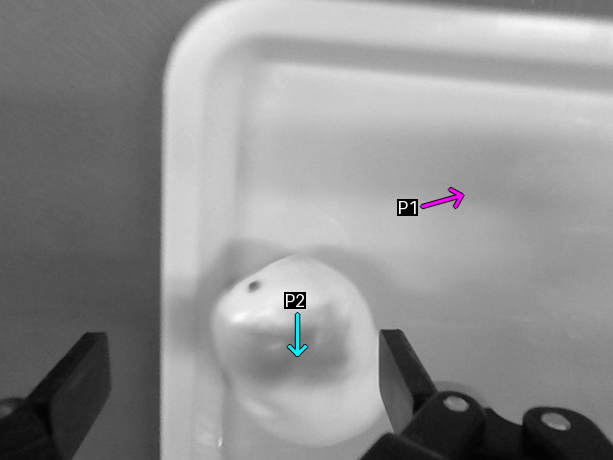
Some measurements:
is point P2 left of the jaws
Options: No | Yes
No
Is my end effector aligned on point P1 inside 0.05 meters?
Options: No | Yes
No
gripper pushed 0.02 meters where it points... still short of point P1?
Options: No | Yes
Yes
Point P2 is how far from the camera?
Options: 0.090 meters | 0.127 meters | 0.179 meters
0.179 meters
